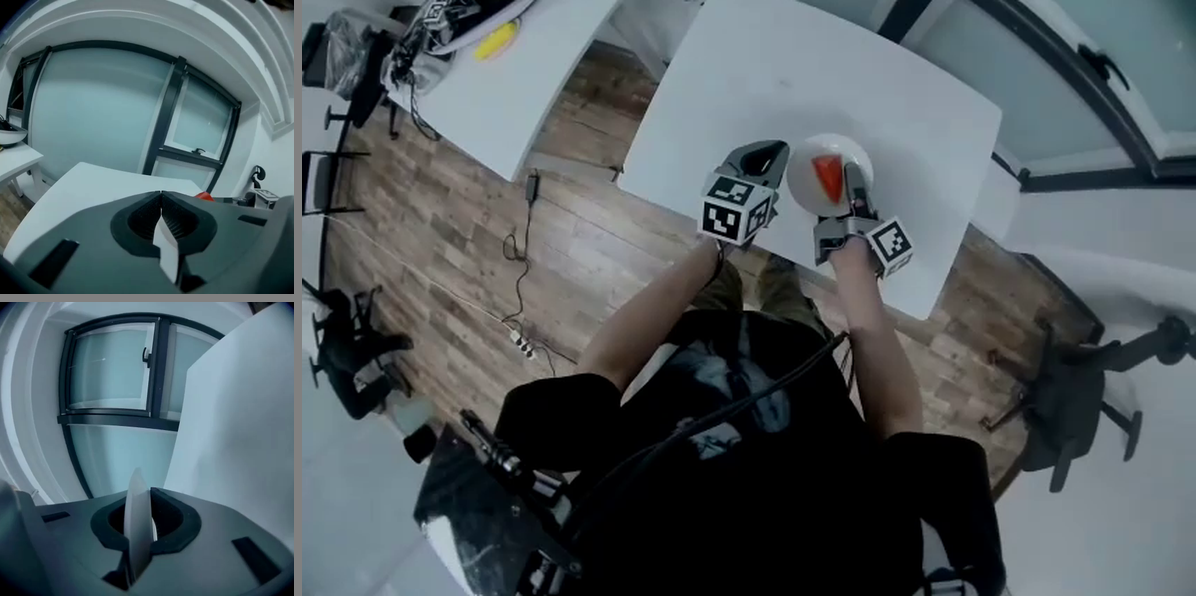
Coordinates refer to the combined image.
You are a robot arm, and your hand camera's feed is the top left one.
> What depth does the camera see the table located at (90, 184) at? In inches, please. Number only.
13.6
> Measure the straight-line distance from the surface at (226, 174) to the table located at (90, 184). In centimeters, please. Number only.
124.0
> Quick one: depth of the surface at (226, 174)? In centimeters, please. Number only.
73.1
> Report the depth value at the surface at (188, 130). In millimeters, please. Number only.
770
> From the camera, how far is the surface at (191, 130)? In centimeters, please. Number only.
77.1
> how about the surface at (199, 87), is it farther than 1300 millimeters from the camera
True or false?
false
